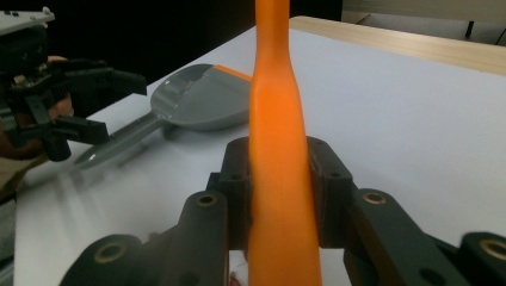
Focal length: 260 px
### Planning a pinch grasp on the handle @ (127,136): how wide is it?
Close to 0.024 m.

